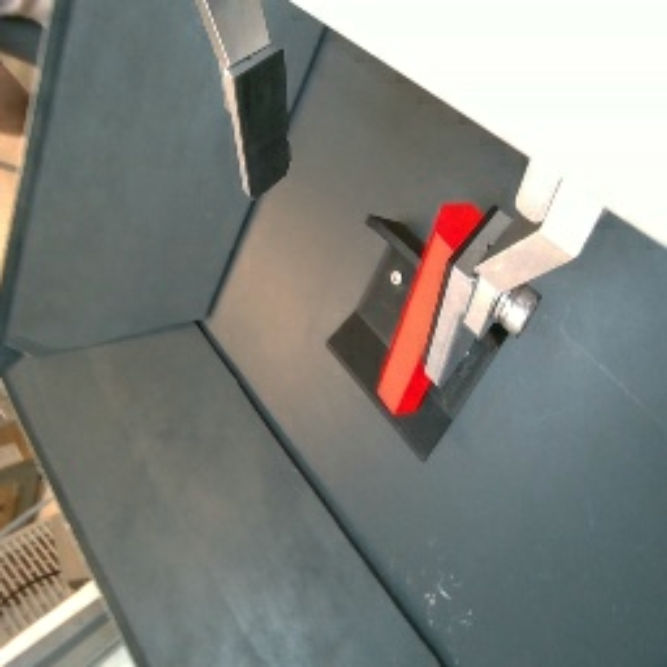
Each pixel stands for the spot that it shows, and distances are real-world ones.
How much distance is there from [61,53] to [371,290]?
0.336 m

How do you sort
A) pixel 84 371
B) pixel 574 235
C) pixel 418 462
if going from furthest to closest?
1. pixel 84 371
2. pixel 418 462
3. pixel 574 235

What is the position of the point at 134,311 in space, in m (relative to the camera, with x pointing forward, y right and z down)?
(0.489, -0.232, -0.020)

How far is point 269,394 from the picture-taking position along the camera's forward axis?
46.8 cm

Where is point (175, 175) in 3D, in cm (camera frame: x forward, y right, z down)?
(42.8, -15.9, -12.5)

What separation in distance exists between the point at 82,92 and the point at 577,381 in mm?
480

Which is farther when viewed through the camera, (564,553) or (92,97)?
(92,97)

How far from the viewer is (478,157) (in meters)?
0.337

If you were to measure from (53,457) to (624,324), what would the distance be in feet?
1.828

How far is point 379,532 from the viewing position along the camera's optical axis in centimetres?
41.3

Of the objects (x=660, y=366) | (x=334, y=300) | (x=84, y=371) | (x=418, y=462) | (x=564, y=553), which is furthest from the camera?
(x=84, y=371)

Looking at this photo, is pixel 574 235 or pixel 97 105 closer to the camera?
pixel 574 235

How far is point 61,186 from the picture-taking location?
420 millimetres

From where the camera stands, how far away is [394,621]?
392 millimetres

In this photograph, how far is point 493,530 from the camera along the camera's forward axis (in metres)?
0.356

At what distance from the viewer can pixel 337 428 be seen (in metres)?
0.427

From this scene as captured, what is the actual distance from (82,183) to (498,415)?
444 millimetres

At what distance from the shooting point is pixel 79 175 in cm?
41.8

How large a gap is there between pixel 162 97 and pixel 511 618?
0.487 metres

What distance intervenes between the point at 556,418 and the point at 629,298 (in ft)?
0.278

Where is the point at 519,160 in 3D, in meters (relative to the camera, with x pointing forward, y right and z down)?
(0.322, 0.154, -0.104)

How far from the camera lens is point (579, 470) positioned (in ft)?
1.047

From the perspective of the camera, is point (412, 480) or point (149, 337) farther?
point (149, 337)
